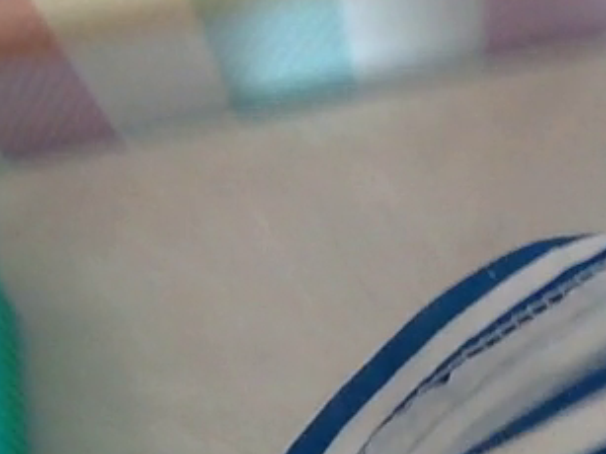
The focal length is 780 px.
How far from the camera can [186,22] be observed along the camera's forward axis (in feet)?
1.607

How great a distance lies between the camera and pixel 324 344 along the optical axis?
18.00 inches

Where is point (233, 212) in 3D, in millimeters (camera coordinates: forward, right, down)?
(513, -45, -9)

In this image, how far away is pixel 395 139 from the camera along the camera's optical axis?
1.700ft

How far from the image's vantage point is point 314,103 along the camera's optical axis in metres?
0.547

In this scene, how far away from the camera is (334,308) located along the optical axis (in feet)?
1.532

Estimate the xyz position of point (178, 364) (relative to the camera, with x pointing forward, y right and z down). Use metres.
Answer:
(0.467, -0.076, 0.084)

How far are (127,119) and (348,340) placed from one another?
232 millimetres

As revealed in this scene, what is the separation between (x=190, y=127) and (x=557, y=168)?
0.823ft

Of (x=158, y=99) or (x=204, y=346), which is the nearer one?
(x=204, y=346)

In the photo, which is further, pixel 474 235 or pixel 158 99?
pixel 158 99

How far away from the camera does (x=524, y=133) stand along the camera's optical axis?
503mm

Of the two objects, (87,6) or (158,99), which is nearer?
(87,6)

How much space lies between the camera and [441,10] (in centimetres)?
50.5

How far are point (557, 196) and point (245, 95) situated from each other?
22.1cm

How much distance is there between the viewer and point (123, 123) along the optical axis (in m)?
0.562

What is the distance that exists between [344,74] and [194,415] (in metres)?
0.252

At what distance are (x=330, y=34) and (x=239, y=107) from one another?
8.8cm

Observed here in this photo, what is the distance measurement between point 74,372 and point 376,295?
7.64 inches

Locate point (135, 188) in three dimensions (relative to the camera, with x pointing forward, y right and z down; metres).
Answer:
(0.536, -0.115, -0.026)

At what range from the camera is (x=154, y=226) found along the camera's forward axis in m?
0.518
